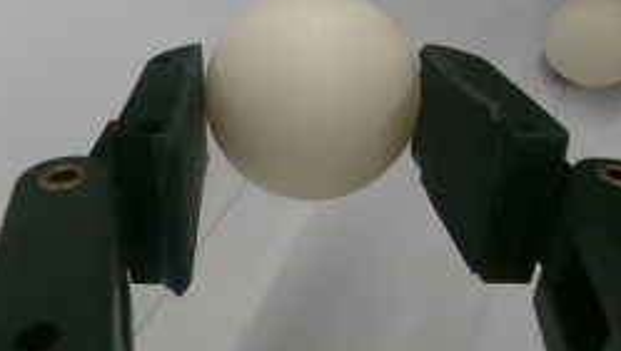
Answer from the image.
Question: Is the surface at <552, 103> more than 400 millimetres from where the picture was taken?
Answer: no

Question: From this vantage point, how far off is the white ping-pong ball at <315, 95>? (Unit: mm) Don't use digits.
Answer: eighty-two millimetres

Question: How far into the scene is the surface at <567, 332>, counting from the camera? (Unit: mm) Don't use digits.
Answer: seventy-six millimetres

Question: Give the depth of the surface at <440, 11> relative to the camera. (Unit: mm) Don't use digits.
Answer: two hundred sixty millimetres

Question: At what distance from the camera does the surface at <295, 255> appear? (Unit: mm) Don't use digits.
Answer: one hundred eighty-four millimetres

